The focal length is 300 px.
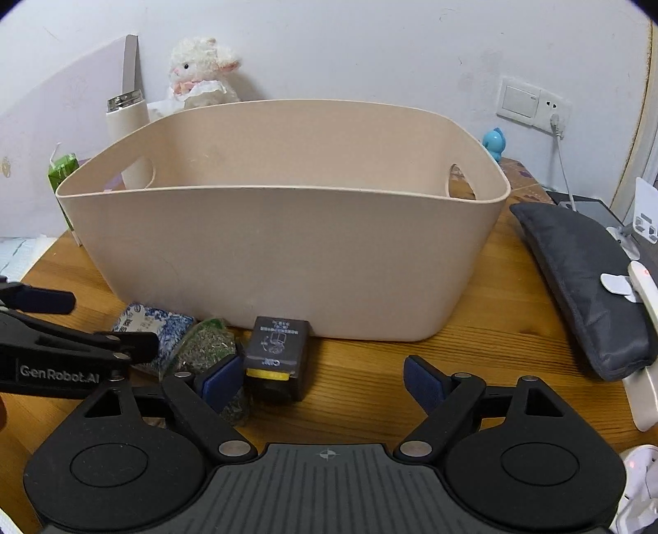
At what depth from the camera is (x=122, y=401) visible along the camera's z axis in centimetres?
6.6

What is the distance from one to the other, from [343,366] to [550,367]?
164 mm

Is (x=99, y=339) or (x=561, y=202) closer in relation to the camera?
(x=99, y=339)

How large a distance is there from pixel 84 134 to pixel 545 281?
95.9 cm

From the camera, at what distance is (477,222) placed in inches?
4.90

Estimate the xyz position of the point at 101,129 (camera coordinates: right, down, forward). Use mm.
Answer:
(-540, -381, 515)

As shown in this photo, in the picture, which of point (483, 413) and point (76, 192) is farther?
point (76, 192)

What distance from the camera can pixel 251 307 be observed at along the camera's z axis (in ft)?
0.598

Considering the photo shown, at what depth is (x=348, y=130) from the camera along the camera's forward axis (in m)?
0.279

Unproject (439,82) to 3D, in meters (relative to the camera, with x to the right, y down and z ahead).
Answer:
(0.213, -0.392, 0.461)

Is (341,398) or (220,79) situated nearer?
(341,398)

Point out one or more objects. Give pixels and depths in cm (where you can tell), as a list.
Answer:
- black box (278, 357): 16.4 cm
- blue toy (494, 142): 44.6 cm
- dark grey pouch (588, 288): 19.2 cm
- tissue pack (158, 329)
- herb bag (206, 349): 16.2 cm

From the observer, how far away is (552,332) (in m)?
0.212

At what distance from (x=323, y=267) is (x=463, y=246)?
6.8 centimetres

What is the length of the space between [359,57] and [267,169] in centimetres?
35.6

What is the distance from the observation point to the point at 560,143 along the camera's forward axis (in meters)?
0.467

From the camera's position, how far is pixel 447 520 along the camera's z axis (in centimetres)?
3.7

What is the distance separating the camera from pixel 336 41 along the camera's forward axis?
43.8cm
